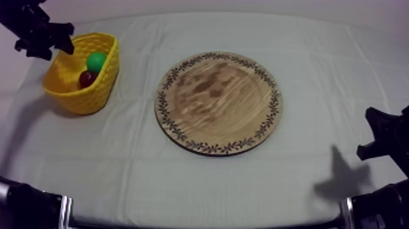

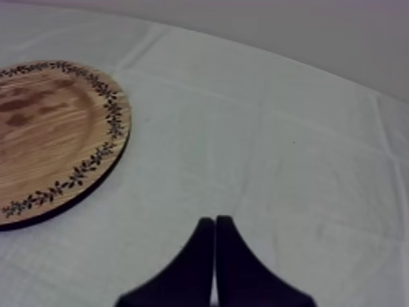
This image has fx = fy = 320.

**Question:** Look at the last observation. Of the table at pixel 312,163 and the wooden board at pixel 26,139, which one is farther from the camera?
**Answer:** The table.

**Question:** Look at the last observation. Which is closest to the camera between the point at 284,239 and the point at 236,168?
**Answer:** The point at 284,239 is closest.

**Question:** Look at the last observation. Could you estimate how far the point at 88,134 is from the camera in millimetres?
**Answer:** Roughly 360mm.

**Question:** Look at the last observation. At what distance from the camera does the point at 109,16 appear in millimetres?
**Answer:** 614mm or so.

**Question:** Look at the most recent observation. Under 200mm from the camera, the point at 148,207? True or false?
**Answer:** false

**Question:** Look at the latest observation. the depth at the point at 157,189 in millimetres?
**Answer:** The depth is 329mm.

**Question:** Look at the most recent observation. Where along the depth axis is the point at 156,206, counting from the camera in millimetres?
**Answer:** The depth is 313mm.

